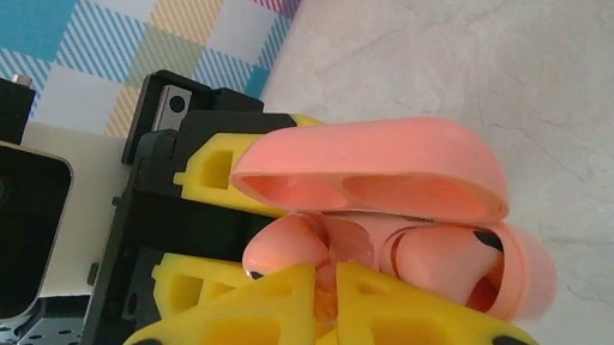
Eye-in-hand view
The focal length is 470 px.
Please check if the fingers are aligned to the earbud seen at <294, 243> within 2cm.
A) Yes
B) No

A

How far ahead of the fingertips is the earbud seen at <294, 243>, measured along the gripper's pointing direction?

0.3in

